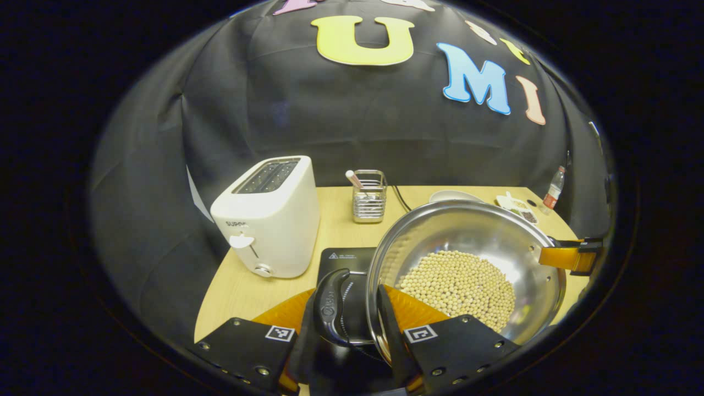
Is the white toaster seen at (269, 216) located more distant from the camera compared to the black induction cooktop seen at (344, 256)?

No.

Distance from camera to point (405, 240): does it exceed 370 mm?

No.

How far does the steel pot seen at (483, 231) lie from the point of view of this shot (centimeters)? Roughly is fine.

22 cm.

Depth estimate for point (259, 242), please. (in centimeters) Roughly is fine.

21 cm.

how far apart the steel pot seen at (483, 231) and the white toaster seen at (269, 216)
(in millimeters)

314 mm.

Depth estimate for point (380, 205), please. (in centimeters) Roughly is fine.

43 cm.

